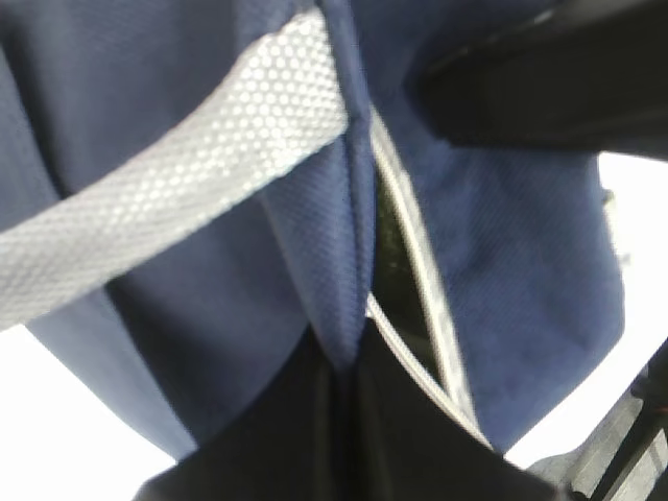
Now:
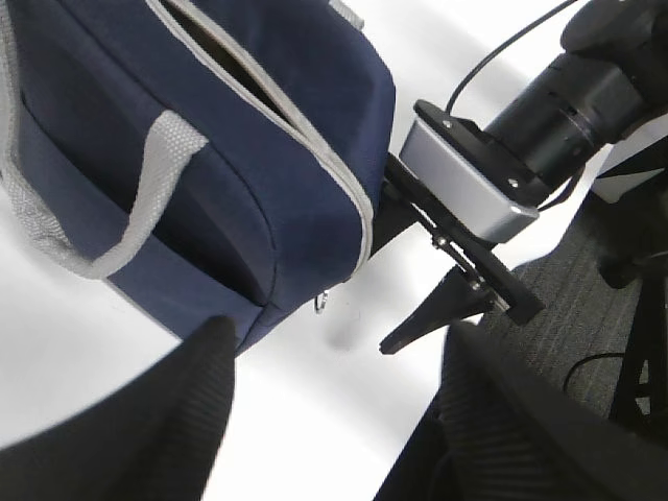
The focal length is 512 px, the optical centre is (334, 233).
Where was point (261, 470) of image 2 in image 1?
out of view
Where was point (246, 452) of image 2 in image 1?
out of view
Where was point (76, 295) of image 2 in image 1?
[15, 384]
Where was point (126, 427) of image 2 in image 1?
on the gripper
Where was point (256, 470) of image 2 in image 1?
out of view
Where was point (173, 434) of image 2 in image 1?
on the gripper
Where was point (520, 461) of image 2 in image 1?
on the gripper
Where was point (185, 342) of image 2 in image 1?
on the gripper
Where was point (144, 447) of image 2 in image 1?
on the gripper
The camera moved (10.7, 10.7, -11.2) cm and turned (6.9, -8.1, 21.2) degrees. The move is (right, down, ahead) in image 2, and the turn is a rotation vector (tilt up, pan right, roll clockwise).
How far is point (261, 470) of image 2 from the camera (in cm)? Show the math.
Match in image 1: out of view, so can't triangulate
Estimated depth ≈ 36.2 cm
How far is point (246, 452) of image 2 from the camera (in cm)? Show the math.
Match in image 1: out of view, so can't triangulate
Estimated depth ≈ 36.4 cm
